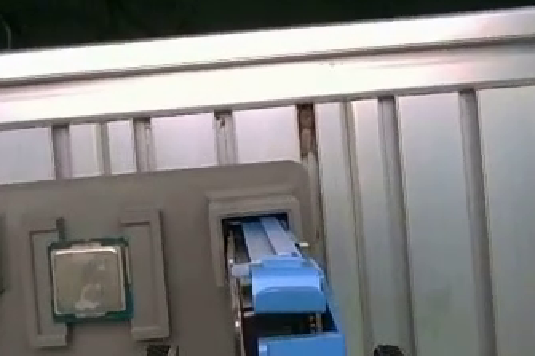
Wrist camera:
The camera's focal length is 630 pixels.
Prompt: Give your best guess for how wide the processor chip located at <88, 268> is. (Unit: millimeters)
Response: Maybe 34mm.

